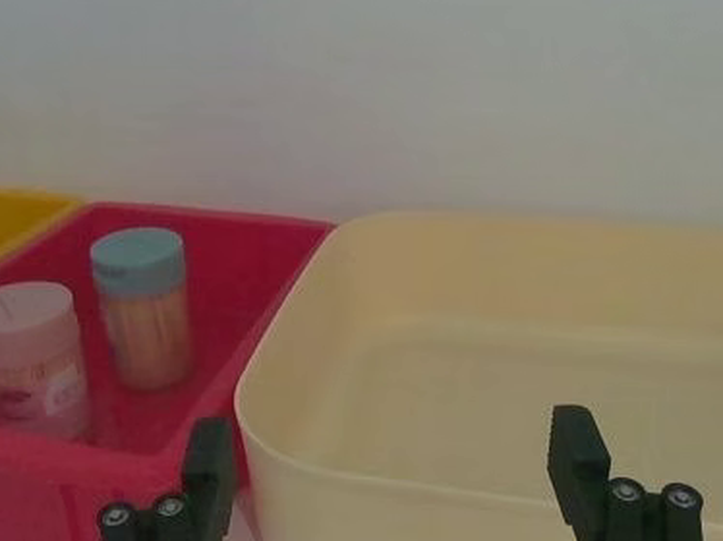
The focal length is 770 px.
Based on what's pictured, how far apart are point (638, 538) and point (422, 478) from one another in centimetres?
24.2

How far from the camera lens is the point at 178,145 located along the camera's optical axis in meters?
0.553

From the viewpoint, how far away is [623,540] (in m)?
0.137

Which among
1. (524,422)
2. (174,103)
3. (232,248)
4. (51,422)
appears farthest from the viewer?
(174,103)

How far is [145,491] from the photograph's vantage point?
0.889 feet

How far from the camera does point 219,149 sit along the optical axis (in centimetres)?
54.7

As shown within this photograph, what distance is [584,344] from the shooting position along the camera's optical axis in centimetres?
47.9

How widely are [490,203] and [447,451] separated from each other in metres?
0.193

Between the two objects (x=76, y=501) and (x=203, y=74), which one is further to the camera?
(x=203, y=74)

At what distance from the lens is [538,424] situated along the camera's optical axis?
16.12 inches

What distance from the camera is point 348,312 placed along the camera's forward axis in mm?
470

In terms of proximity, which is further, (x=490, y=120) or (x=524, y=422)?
(x=490, y=120)

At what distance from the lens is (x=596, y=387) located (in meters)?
0.440

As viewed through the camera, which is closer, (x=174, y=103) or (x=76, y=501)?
(x=76, y=501)

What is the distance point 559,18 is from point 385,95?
11.9cm

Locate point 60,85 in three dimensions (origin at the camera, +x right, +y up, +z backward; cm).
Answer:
(-22.0, 13.5, -55.4)

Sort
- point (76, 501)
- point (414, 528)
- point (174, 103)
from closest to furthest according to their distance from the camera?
point (414, 528) → point (76, 501) → point (174, 103)

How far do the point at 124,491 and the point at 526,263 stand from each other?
292mm

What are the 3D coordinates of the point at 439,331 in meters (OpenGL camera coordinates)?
(0.050, -0.039, -0.492)

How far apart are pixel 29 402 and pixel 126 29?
0.943 feet

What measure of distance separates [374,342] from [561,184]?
16.3 cm

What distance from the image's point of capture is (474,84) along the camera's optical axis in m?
0.490

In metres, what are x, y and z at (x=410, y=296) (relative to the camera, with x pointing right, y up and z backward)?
(0.032, -0.017, -0.494)
